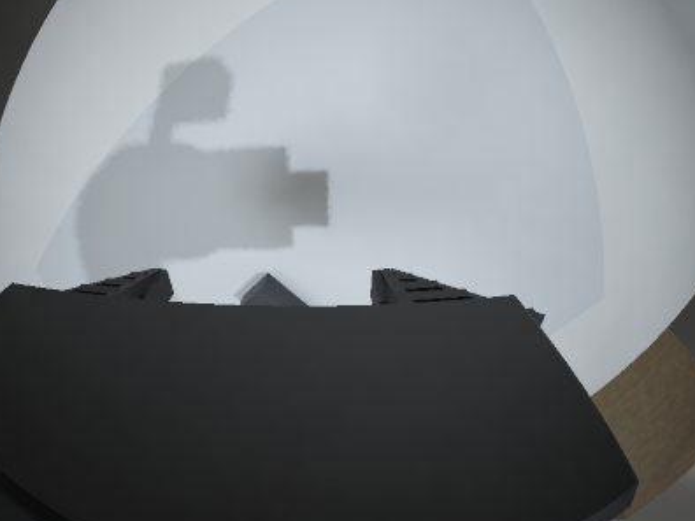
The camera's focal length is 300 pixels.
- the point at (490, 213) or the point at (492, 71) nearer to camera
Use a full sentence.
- Out of the point at (490, 213) and the point at (492, 71), closest to the camera is the point at (492, 71).
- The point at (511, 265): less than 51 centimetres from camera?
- yes
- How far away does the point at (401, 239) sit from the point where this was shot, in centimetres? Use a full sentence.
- In camera coordinates, the point at (401, 239) has a depth of 19.7 centimetres.
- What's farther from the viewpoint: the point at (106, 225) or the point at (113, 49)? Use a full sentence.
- Of the point at (106, 225) and the point at (113, 49), the one with the larger depth is the point at (106, 225).
